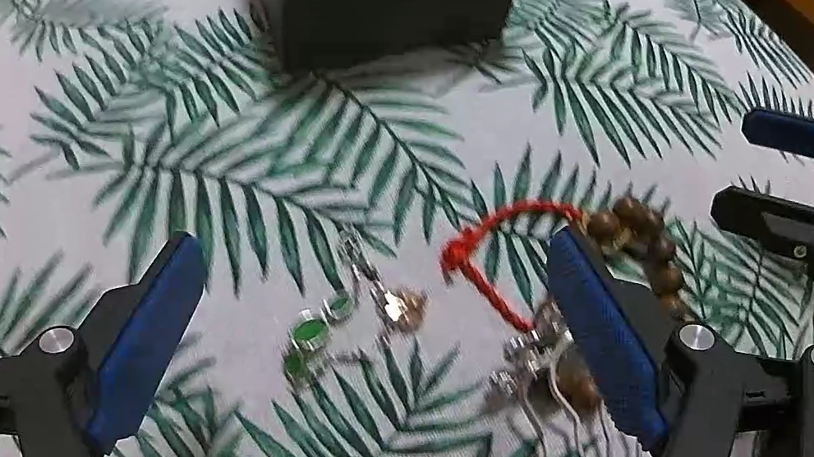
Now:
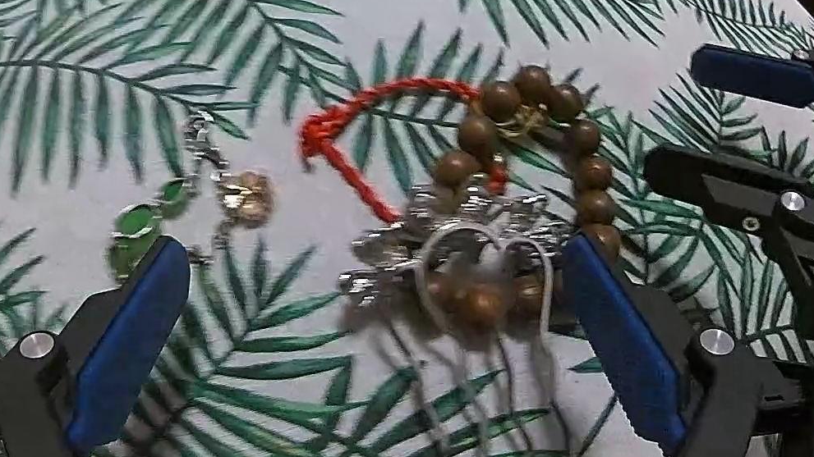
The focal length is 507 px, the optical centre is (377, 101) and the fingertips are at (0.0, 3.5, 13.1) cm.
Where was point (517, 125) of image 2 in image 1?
[614, 244]
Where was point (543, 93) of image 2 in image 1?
[636, 218]
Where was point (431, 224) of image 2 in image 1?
[557, 331]
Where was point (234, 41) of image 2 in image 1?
[371, 162]
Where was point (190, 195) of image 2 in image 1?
[353, 307]
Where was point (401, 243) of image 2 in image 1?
[533, 346]
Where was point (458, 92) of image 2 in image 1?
[564, 213]
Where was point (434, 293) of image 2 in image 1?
[559, 382]
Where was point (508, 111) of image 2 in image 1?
[608, 234]
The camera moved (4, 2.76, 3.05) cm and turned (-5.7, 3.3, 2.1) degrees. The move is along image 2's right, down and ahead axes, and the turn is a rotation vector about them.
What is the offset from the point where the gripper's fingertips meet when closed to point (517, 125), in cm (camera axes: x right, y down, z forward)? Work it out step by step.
Match in image 1: (614, 244)
Lens distortion: too large to triangulate
Estimated depth: about 16.6 cm
Right of the camera = (x - centre x) * depth / focal length = (517 - 377) * 16.6 / 507 = 4.6 cm
Down from the camera = (y - centre y) * depth / focal length = (125 - 101) * 16.6 / 507 = 0.8 cm
Offset = (right, down, depth) - fingertips = (4.6, 0.8, 16.6) - (0.0, 3.5, 13.1) = (4.6, -2.7, 3.5) cm
Between the fingers? no
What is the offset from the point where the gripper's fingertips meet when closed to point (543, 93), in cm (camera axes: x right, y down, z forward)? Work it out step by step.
Match in image 1: (636, 218)
Lens distortion: too large to triangulate
Estimated depth: about 16.3 cm
Right of the camera: about 5.5 cm
Down from the camera: about -0.3 cm
Offset = (right, down, depth) - fingertips = (5.5, -0.3, 16.3) - (0.0, 3.5, 13.1) = (5.5, -3.8, 3.2) cm
Between the fingers? no
